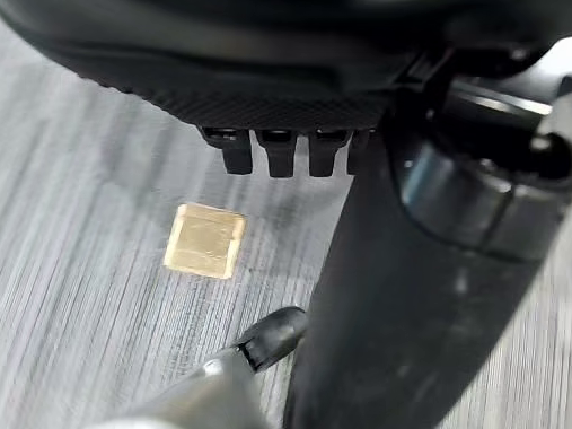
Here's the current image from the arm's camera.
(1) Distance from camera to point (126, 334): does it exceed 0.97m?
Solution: No.
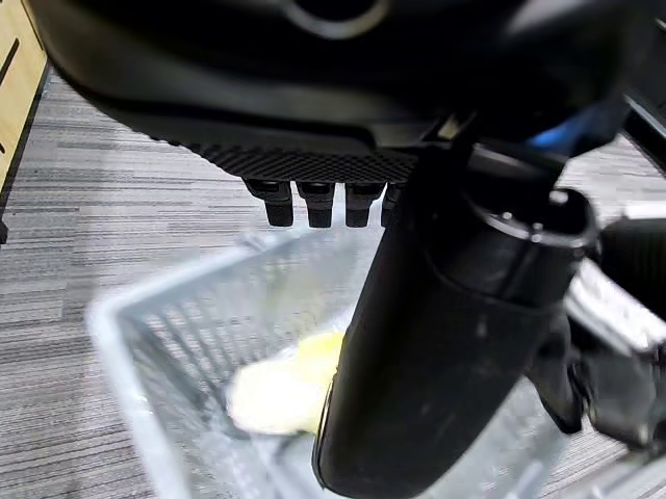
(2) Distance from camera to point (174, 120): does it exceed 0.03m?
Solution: Yes.
